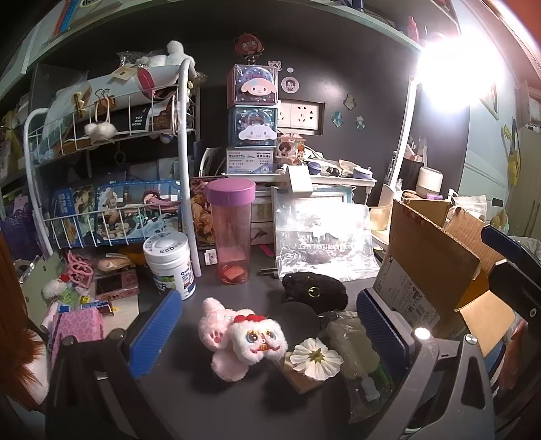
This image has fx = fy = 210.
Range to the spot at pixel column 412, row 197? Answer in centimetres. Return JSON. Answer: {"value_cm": 55.0}
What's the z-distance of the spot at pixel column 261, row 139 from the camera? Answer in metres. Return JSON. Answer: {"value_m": 0.375}
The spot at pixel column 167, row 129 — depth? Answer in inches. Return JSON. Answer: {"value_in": 9.7}
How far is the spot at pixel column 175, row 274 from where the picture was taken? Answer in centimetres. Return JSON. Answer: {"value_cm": 27.4}
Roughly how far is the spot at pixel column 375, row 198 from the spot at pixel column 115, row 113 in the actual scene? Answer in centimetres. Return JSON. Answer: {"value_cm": 76.1}
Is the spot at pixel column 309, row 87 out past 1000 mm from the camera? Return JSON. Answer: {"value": false}
